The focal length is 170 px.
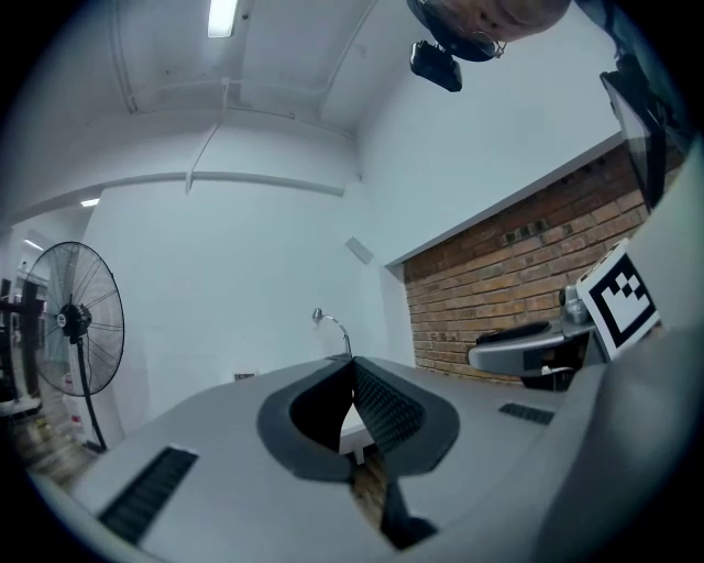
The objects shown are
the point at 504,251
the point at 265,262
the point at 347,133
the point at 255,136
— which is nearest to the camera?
the point at 504,251

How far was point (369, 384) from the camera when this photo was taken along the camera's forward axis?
0.088 metres

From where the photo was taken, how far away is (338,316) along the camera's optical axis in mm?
1077

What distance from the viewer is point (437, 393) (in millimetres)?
60

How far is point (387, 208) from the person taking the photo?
1106 mm

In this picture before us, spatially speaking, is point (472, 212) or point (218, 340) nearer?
point (472, 212)

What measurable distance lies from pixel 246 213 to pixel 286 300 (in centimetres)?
66.1

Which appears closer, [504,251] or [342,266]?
[504,251]

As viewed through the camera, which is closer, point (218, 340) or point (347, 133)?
point (218, 340)

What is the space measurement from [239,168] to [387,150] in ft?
3.728

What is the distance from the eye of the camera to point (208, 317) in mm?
751

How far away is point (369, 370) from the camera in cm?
8.9

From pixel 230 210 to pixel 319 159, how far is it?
0.878 meters

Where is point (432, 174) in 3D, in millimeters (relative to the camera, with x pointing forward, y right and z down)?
(748, 431, -565)

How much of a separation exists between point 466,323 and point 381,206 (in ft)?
3.176

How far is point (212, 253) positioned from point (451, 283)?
1398mm

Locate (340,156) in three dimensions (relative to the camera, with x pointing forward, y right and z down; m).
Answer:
(1.407, -0.113, -1.209)

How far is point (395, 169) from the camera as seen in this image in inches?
39.96

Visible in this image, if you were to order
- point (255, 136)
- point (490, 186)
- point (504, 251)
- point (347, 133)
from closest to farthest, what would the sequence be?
point (490, 186), point (504, 251), point (255, 136), point (347, 133)

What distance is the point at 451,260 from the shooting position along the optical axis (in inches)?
32.34

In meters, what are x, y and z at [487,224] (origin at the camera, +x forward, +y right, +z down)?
(0.628, 0.634, -0.257)

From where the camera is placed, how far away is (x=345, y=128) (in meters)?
1.544

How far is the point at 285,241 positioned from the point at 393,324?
90.5 centimetres
